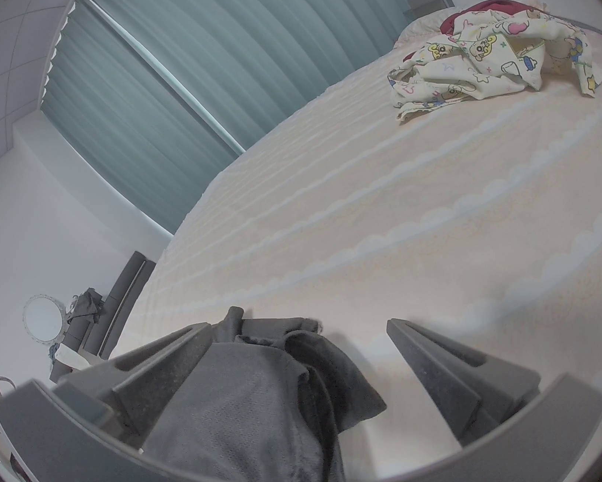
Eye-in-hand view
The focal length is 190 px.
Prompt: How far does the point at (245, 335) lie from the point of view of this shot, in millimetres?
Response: Measured from the camera, the point at (245, 335) is 159 millimetres away.

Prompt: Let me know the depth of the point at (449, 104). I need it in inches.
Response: From the viewpoint of this photo, the point at (449, 104) is 7.3 inches away.

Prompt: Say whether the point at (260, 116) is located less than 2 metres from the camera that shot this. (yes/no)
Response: Yes.

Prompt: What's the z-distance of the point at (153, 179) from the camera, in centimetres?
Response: The point at (153, 179) has a depth from the camera of 162.7 centimetres.

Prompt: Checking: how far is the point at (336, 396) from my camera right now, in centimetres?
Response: The point at (336, 396) sits 9.2 centimetres from the camera.

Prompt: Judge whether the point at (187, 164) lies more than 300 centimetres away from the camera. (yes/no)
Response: No.

